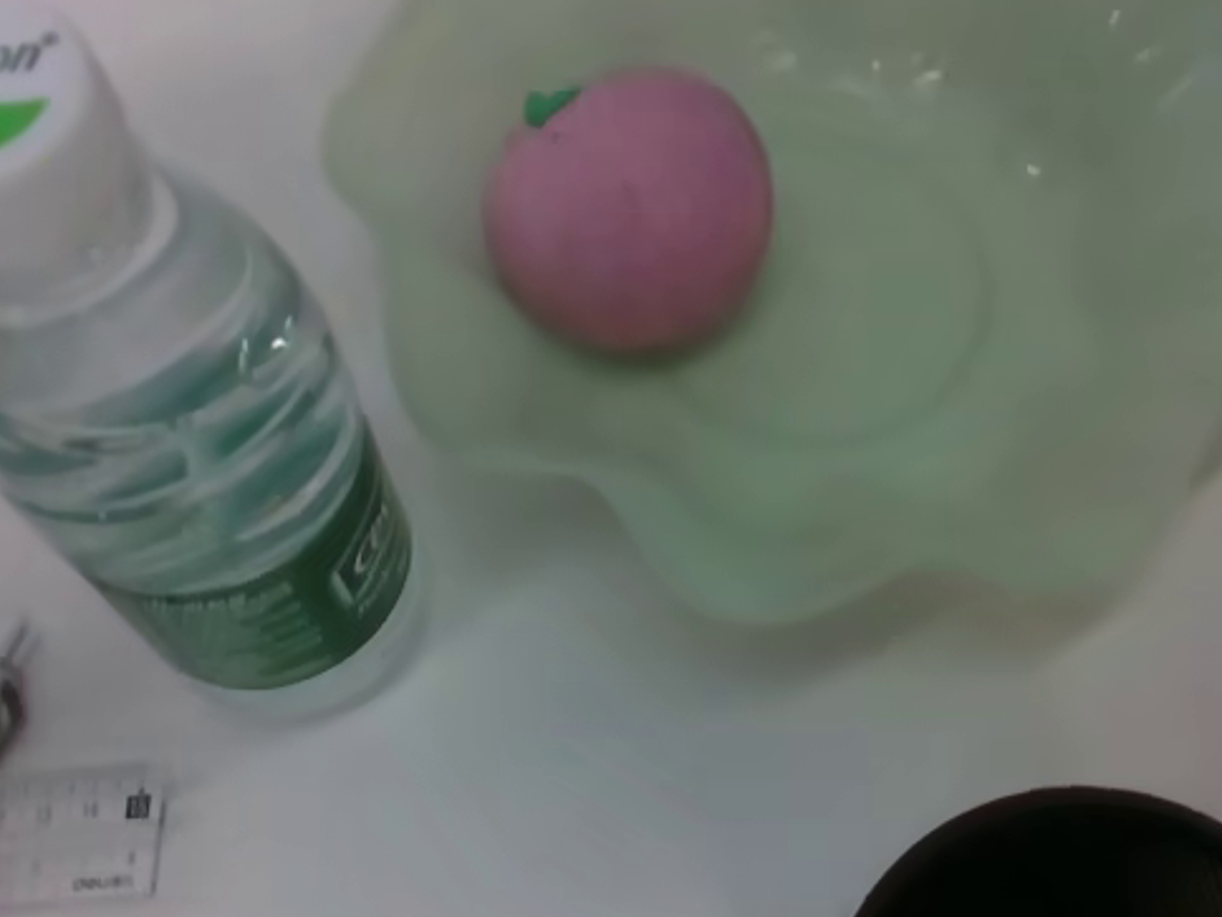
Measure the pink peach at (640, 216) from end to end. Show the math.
Real span ≈ 6.5 cm
Edges: (512, 294), (760, 144)
Span in pixels = sqrt((760 - 512)^2 + (294 - 144)^2) = 290 px
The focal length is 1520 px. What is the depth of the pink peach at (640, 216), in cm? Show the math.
Depth = focal length * real span / span in pixels = 1520 * 6.5 / 290 = 34.1 cm
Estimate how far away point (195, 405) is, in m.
0.232
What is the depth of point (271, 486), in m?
0.252
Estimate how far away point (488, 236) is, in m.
0.347
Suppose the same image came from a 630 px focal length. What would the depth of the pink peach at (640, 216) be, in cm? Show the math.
Depth = focal length * real span / span in pixels = 630 * 6.5 / 290 = 14.1 cm
